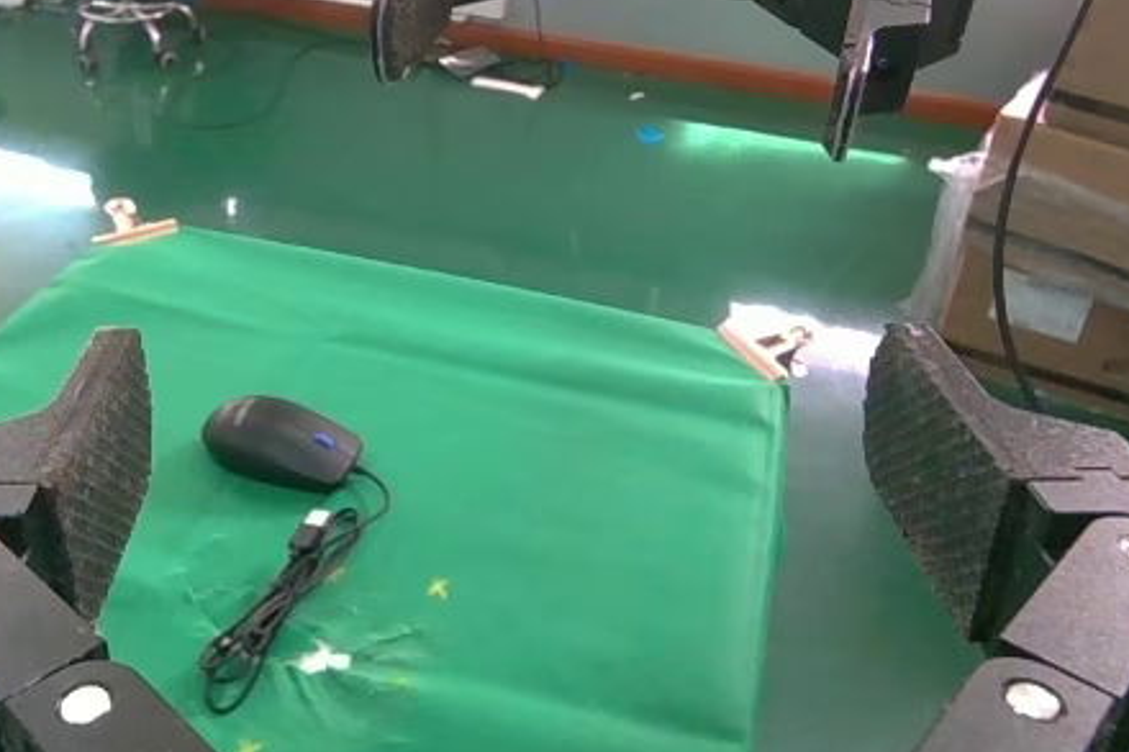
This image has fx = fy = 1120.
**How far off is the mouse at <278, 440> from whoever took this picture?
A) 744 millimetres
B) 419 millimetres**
A

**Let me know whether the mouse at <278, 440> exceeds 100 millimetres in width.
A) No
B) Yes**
A

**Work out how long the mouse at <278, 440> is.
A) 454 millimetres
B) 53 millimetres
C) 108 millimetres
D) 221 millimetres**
C

